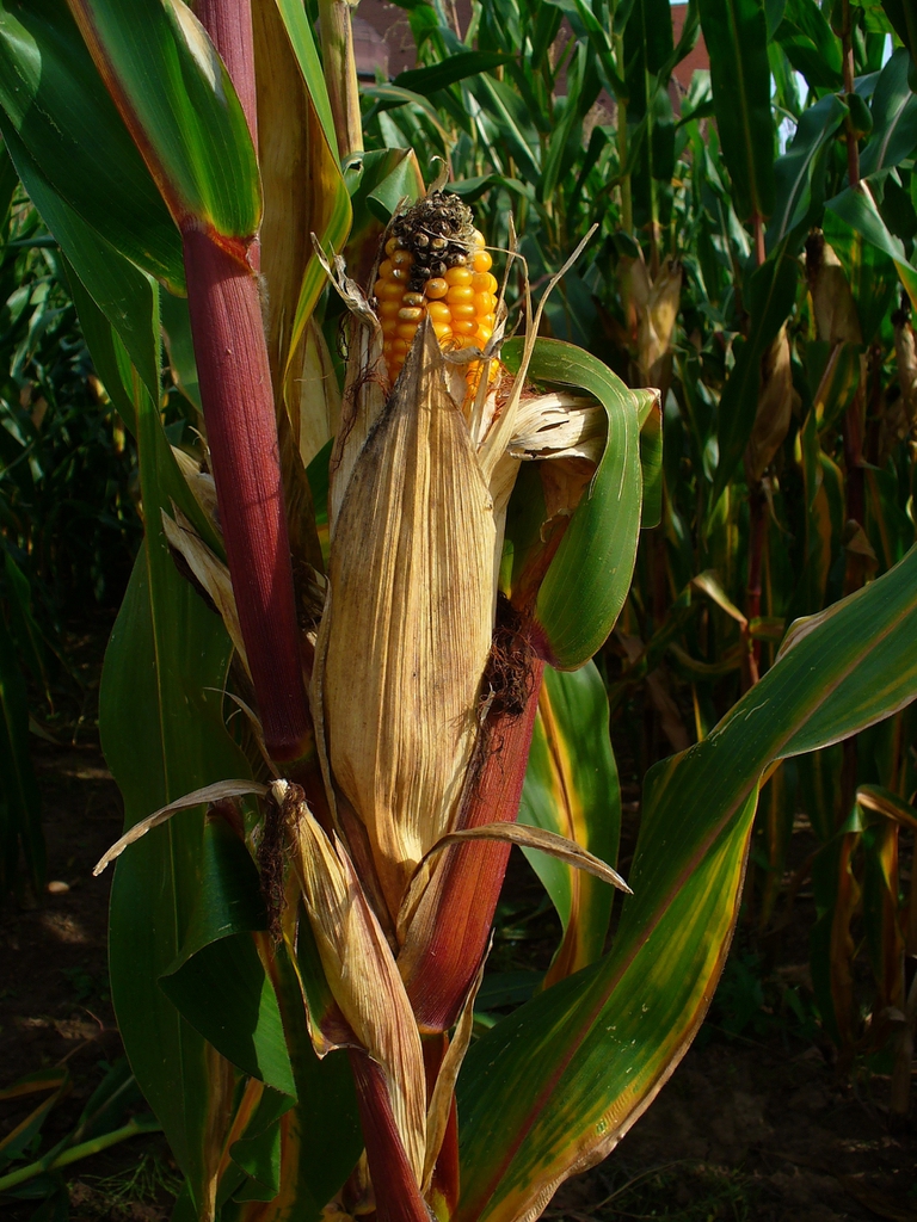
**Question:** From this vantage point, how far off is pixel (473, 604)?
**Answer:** 0.424 metres.

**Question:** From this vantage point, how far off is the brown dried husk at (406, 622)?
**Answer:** 0.411 metres.

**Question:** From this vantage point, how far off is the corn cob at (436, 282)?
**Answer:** 0.425 metres.

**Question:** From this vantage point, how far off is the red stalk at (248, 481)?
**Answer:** 0.400 metres.

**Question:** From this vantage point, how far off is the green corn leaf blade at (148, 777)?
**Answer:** 0.518 metres.

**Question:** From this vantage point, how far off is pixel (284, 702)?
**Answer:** 0.415 metres.

